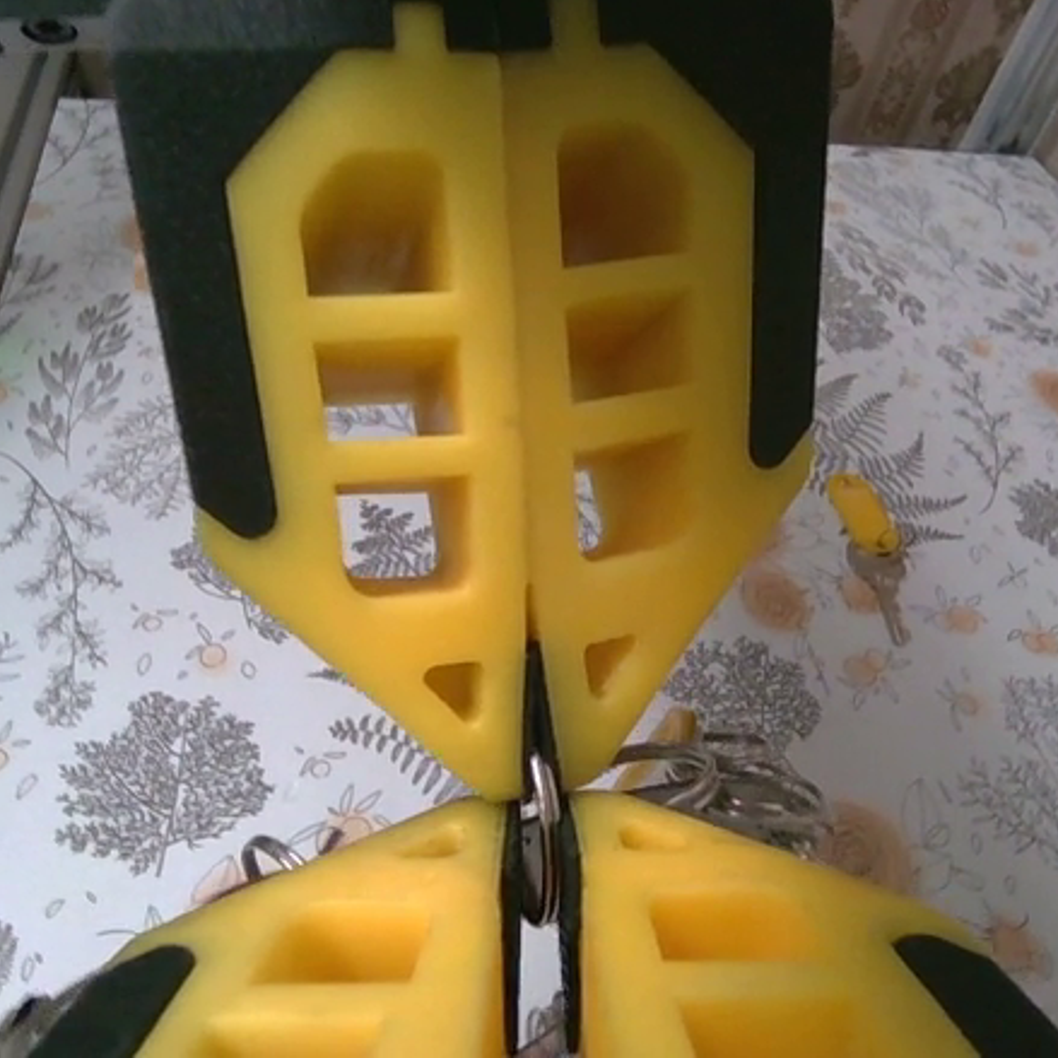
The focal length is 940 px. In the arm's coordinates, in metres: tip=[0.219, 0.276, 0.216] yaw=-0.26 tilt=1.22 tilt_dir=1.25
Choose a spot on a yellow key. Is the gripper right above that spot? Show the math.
Yellow key: at (859, 533)
Going straight down, the gripper lands at: (539, 837)
Gap right in the picture ≈ 0.183 m
Gap up in the picture ≈ 0.231 m
Picture right, in the arm's axes = (cos(yaw), sin(yaw)) = (cos(-0.26), sin(-0.26)) = (0.966, -0.257)
Picture up, in the arm's axes = (-sin(yaw), cos(yaw)) = (0.257, 0.966)
Move = gap right × picture right + gap up × picture up = 0.183 × (0.966, -0.257) + 0.231 × (0.257, 0.966) = (0.236, 0.176) m
New position = tip + move = (0.219, 0.276) + (0.236, 0.176) = (0.455, 0.452) m
Length of the move = √(0.236² + 0.176²) = 0.294 m
Lined up (within 0.02 m)? 0.294 ≥ 0.02, so no
